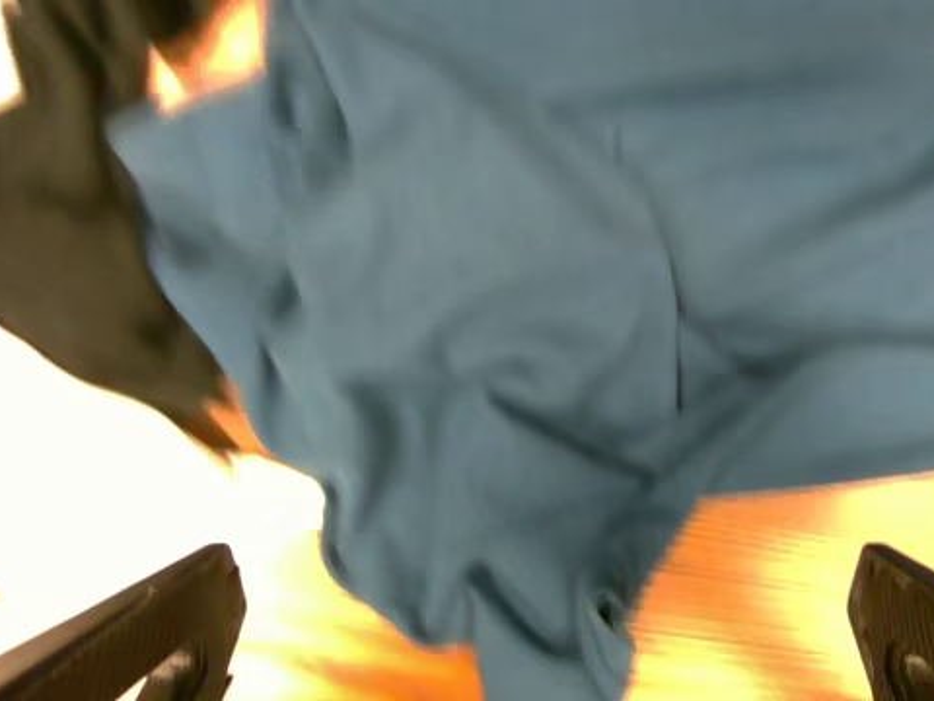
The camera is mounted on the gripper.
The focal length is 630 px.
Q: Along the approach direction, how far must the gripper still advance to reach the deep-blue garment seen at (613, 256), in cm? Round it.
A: Roughly 27 centimetres ahead of the tips.
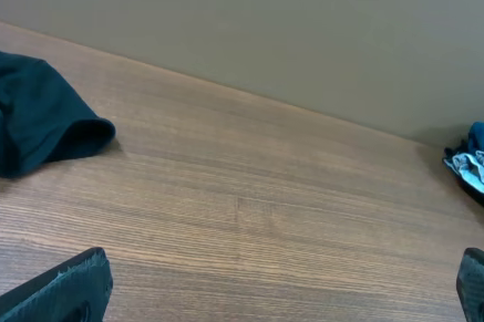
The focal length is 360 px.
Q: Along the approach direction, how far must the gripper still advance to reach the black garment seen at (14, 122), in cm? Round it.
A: Roughly 25 centimetres ahead of the tips.
